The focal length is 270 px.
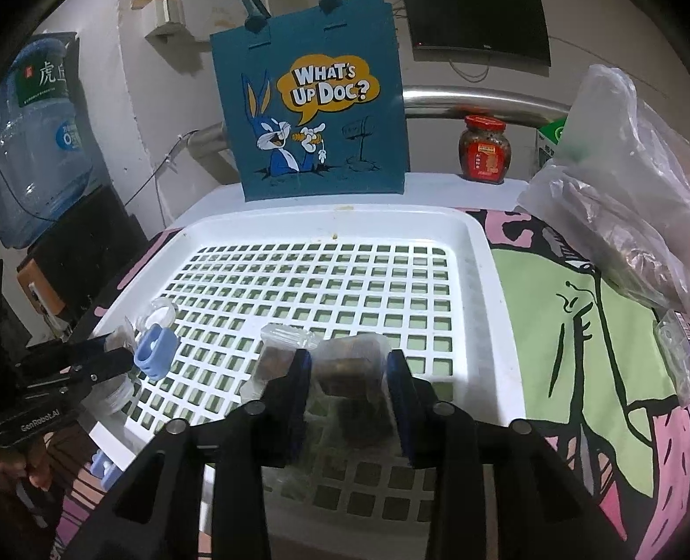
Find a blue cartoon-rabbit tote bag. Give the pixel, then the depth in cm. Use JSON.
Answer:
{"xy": [319, 108], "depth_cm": 31.7}

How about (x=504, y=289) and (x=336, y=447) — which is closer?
(x=336, y=447)

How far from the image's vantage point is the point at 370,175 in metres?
0.35

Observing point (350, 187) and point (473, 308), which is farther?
point (350, 187)

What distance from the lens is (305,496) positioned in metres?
0.09

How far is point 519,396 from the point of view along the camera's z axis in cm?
9.3

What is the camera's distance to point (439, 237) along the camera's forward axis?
224mm

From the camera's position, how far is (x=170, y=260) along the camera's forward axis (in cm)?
25.4

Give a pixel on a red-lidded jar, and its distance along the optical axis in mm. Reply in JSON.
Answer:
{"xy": [484, 149], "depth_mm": 320}

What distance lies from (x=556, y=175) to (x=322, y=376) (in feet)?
1.00

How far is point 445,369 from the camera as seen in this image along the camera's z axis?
0.14 metres

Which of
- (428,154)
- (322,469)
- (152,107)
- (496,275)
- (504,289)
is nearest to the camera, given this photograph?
(322,469)

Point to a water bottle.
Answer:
[38,138]

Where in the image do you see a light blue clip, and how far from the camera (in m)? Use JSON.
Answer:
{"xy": [152, 349], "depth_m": 0.153}

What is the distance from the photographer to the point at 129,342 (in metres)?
0.16

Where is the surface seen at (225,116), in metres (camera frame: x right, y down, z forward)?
(-0.182, -0.250, 0.326)

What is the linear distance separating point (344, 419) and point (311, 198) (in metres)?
0.33

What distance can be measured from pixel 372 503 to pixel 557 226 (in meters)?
0.30

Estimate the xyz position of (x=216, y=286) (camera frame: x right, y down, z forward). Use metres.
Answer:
(-0.116, 0.005, 0.225)

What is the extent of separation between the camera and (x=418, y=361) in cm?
14.4

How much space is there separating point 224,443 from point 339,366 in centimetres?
6.9

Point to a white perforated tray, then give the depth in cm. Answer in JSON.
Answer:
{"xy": [486, 300], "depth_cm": 13.8}
